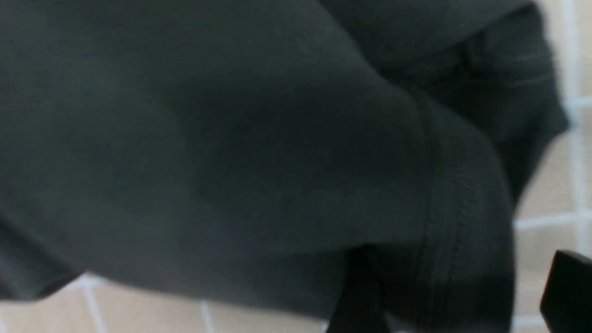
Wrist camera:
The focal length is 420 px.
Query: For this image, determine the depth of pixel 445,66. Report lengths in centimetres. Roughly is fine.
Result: 13
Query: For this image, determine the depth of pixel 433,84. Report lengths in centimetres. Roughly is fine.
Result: 13
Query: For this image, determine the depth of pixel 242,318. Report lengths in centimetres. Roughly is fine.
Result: 17
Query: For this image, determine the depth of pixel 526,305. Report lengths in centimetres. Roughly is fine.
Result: 15
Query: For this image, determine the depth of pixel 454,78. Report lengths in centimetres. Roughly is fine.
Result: 13
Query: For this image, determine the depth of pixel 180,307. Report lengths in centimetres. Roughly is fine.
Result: 17
